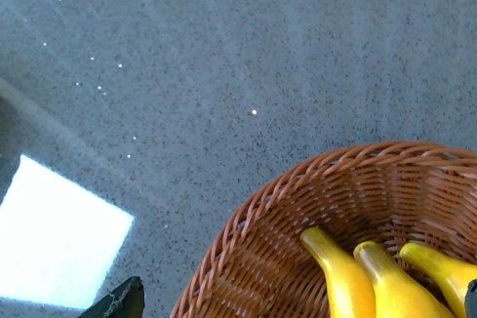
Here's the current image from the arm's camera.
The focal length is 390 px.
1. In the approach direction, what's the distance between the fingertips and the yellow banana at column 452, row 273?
107 mm.
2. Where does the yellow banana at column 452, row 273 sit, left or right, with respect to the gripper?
Right.
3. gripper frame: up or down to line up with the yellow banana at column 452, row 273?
Down.
